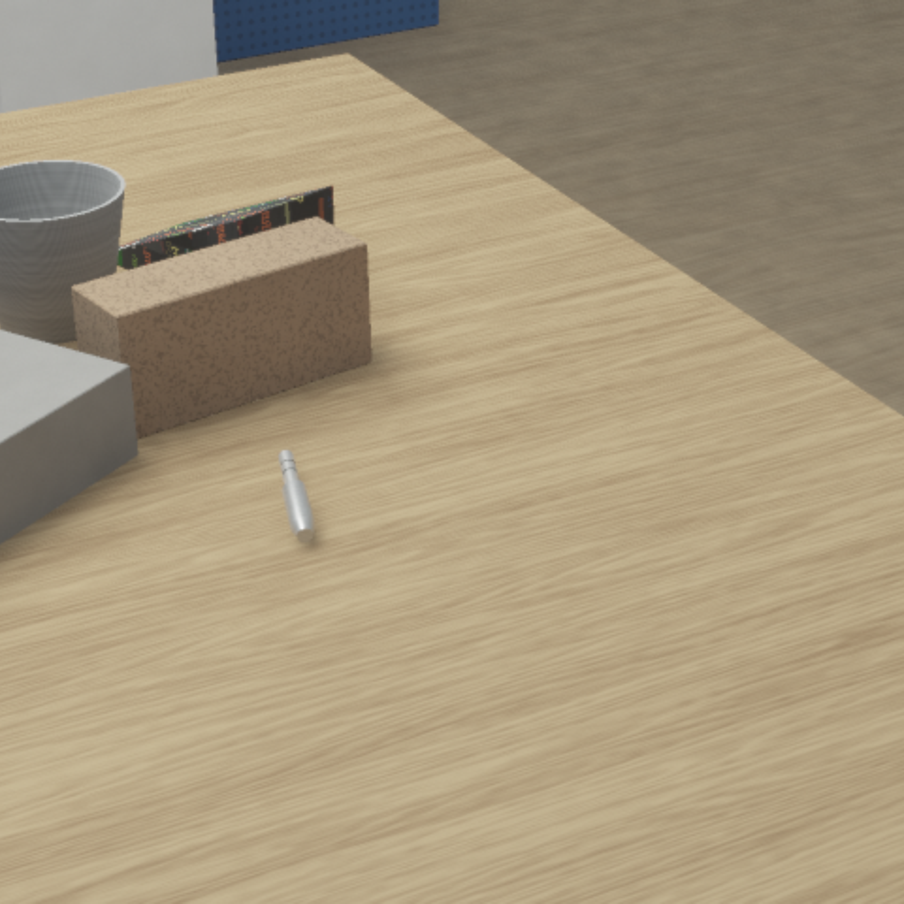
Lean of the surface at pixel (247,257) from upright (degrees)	90°
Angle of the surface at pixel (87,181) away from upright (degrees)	10°
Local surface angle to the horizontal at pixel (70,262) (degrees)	79°
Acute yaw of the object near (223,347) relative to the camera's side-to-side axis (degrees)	36°
